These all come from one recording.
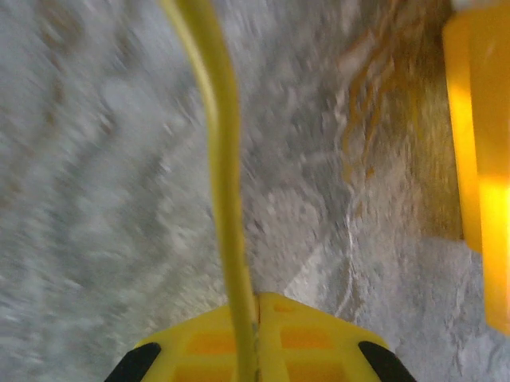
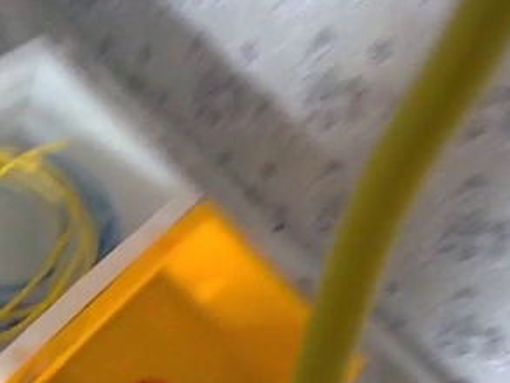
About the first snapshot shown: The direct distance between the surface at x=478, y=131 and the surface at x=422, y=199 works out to 4.7cm.
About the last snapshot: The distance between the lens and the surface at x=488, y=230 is 39.8cm.
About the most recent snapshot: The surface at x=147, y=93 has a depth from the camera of 48.8cm.
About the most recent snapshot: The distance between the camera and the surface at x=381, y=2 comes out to 35.2cm.
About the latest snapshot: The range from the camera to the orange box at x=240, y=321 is 38.4cm.
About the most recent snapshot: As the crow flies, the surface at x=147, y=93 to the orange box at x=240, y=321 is 19.1cm.
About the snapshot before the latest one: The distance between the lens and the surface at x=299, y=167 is 8.7cm.
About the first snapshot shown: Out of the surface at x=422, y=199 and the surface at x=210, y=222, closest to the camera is the surface at x=210, y=222.
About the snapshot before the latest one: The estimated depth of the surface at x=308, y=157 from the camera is 8.7cm.
